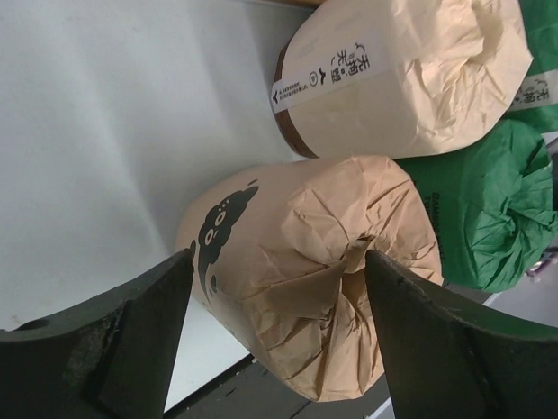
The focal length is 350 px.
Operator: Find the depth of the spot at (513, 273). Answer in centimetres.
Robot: 22.5 cm.
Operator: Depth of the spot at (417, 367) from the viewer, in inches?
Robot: 3.6 in.
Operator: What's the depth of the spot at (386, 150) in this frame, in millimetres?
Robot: 196 mm.
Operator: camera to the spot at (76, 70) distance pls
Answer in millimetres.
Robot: 183 mm.
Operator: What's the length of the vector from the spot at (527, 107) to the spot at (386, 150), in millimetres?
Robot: 110 mm.
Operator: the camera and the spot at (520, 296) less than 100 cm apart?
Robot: Yes.
